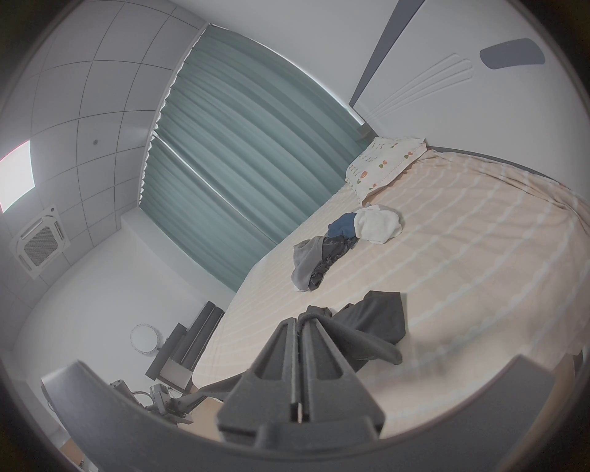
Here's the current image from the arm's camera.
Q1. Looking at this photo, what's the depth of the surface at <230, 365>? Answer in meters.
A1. The surface at <230, 365> sits about 0.632 meters away.

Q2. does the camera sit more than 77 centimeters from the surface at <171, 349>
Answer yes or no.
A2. Yes.

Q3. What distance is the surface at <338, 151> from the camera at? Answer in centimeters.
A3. 146.3 centimeters or so.

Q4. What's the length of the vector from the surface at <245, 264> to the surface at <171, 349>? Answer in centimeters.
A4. My estimate is 183.3 centimeters.

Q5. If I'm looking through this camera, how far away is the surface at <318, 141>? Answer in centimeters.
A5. The surface at <318, 141> sits about 144.4 centimeters away.

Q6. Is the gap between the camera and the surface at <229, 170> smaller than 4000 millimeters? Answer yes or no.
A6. Yes.

